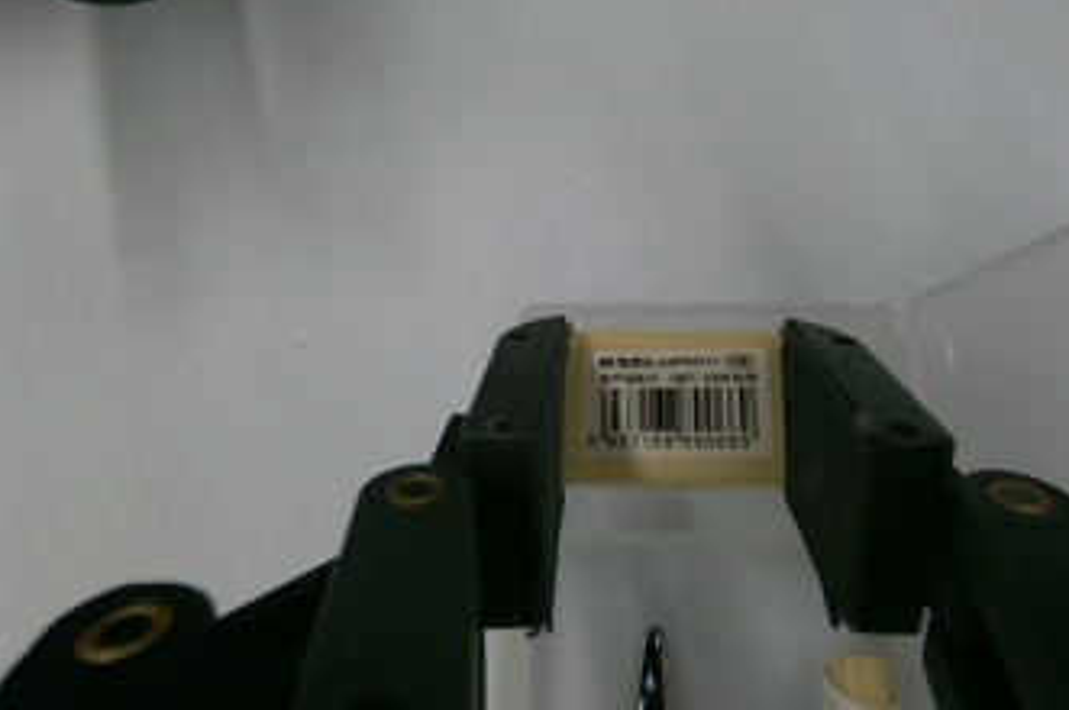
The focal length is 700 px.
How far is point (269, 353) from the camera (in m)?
0.157
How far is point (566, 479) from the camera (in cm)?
8.4
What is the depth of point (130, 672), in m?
0.050
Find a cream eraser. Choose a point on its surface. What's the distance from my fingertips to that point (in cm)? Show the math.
Where the fingertips would meet: at (658, 363), depth: about 11.2 cm
Cream eraser: at (679, 411), depth: about 8.5 cm
Ahead = object depth - fingertip depth = 8.5 - 11.2 = -2.7 cm
Right of the fingertips: about 0.0 cm
Down from the fingertips: about 0.4 cm
Total distance = sqrt(ahead^2 + right^2 + down^2) = sqrt((-2.7)^2 + 0.0^2 + 0.4^2) = 2.7 cm
